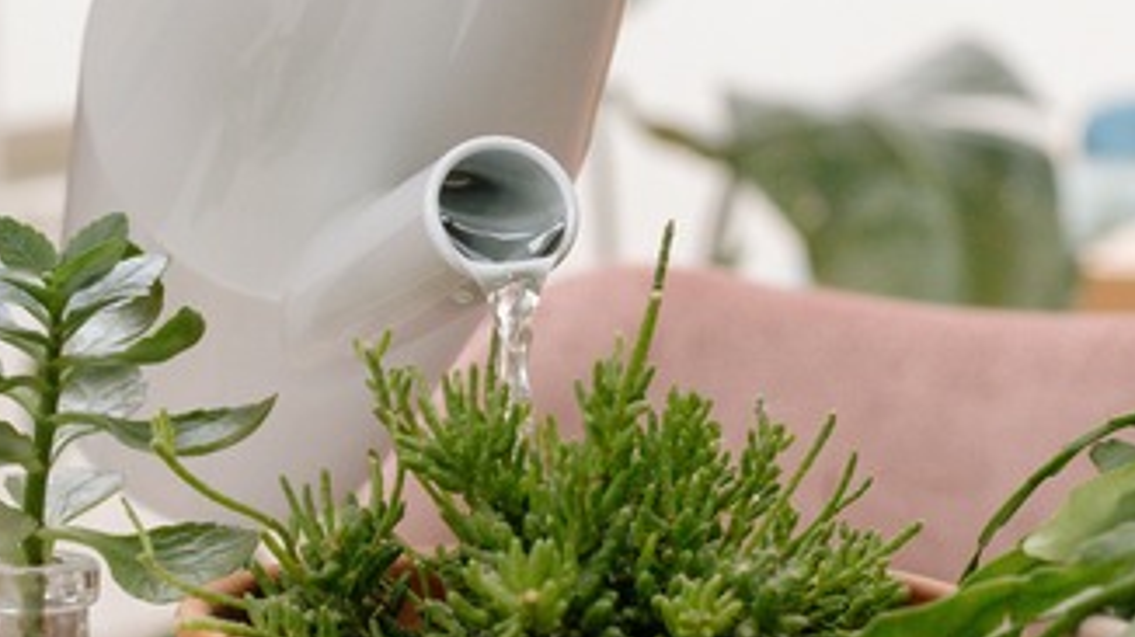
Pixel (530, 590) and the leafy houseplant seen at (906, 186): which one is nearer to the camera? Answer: Pixel (530, 590).
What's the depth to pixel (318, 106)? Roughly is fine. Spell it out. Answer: One hundred thirty centimetres.
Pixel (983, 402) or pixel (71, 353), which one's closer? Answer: Pixel (71, 353).
